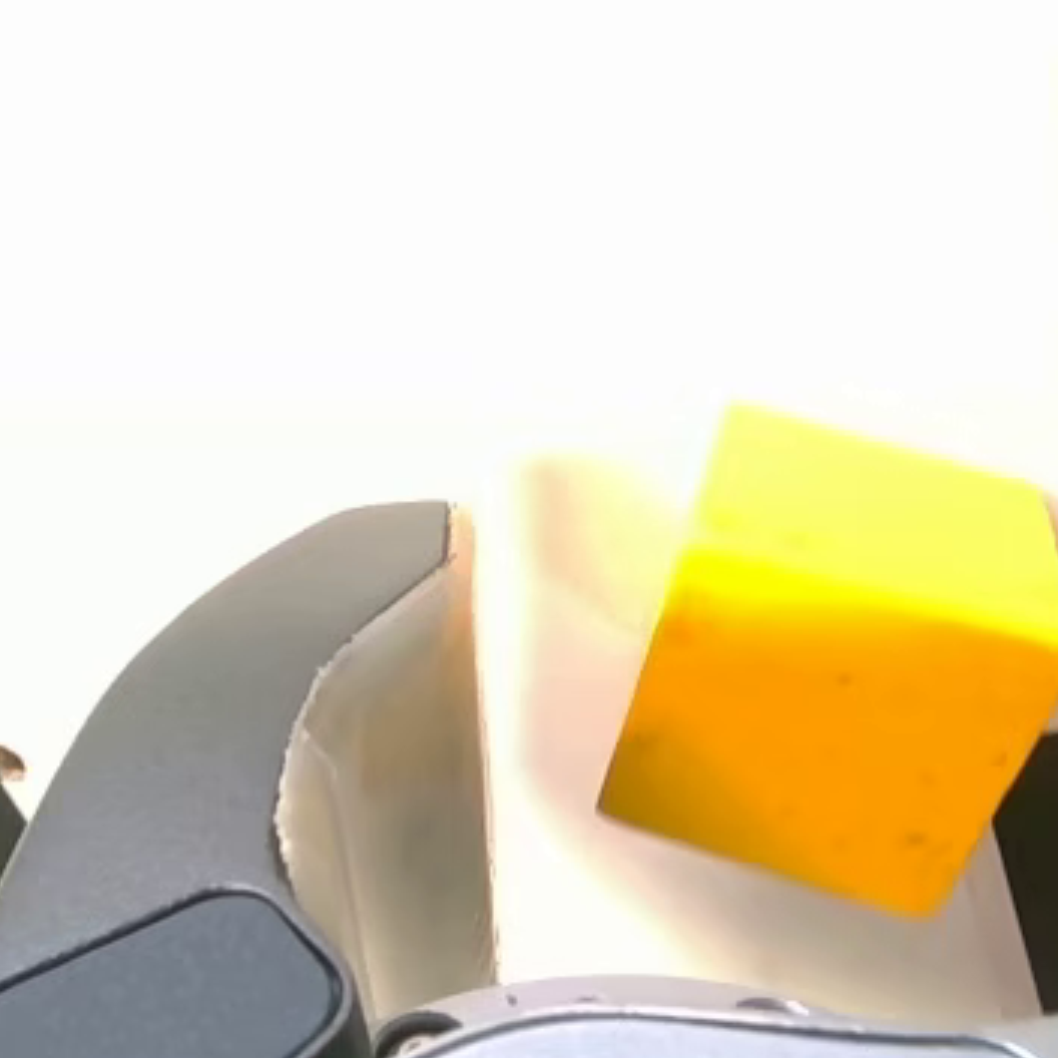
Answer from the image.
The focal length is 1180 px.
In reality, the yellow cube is 4 centimeters wide.
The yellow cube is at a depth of 12 centimeters.
